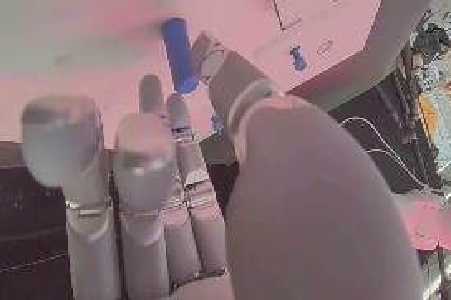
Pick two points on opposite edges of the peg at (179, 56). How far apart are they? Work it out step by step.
Real size ≈ 4.6 cm
Edge pixels: (171, 18), (188, 92)
Size in the image = √((188 - 171)² + (92 - 18)²) = 76 px
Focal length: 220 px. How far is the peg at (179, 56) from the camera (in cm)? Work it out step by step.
Depth = focal length · real size / size in the image = 220 · 4.6 / 76 = 13.3 cm
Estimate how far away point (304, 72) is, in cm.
32.5
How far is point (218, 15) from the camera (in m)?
0.160
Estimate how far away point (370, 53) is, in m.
0.371
